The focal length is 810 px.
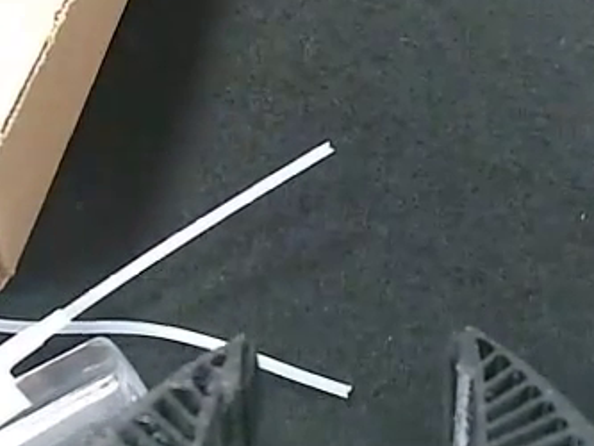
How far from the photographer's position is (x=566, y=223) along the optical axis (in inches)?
9.28

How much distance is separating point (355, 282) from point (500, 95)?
0.276 ft

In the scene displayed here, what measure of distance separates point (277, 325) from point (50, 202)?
0.069m

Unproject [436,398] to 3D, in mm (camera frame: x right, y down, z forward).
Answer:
(36, 45, 208)

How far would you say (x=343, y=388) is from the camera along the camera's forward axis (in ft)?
0.673

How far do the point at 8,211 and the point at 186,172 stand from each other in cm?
5.4

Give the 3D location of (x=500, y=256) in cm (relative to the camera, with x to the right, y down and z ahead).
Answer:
(5.8, 0.9, 22.8)

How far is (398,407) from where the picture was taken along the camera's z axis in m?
0.205

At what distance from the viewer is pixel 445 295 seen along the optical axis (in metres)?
0.220

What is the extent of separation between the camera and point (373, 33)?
261mm

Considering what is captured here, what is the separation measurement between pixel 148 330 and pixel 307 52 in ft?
0.335

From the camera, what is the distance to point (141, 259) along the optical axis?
21.3cm

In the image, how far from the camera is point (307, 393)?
20.3 cm

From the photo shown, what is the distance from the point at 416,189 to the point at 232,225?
0.180 feet

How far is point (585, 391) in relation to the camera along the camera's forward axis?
213mm

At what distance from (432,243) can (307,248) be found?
0.118ft

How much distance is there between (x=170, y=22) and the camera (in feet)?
0.829

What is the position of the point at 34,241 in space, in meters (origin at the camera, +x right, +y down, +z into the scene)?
(-0.068, 0.005, 0.213)
